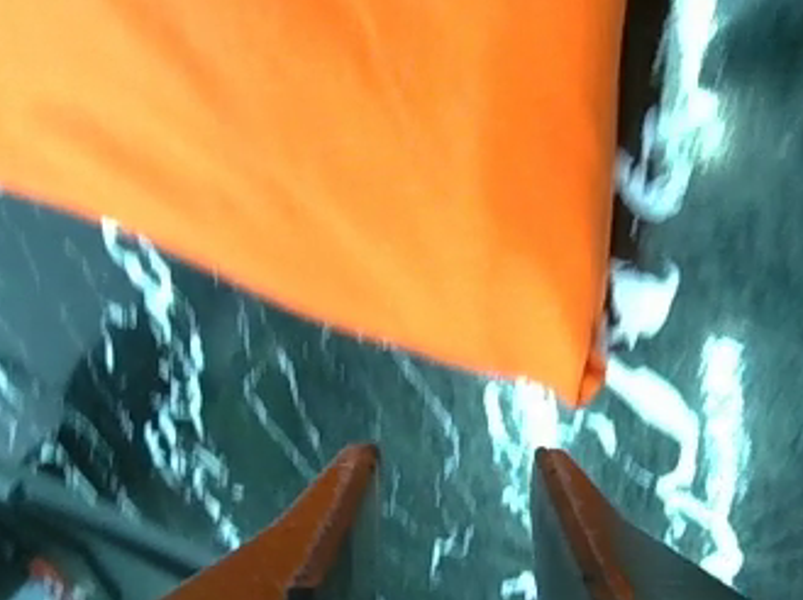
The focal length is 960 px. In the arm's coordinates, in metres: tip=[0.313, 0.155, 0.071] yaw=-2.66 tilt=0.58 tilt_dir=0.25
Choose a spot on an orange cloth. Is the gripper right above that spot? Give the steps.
Orange cloth: pixel (272, 8)
Where the gripper would land: (601, 287)
Gap right in the image: about -0.066 m
Gap up in the image: about 0.042 m
Image right, in the arm's axes = (cos(yaw), sin(yaw)) = (cos(-2.66), sin(-2.66)) = (-0.886, -0.463)
Image up, in the arm's axes = (-sin(yaw), cos(yaw)) = (0.463, -0.886)
Move = gap right * image right + gap up * image up = -0.066 * (-0.886, -0.463) + 0.042 * (0.463, -0.886) = (0.078, -0.007) m
New position = tip + move = (0.313, 0.155) + (0.078, -0.007) = (0.391, 0.148) m
Distance to move = sqrt(0.078^2 + (-0.007)^2) = 0.078 m
Lined up (within 0.02 m)? 0.078 >= 0.02, so no
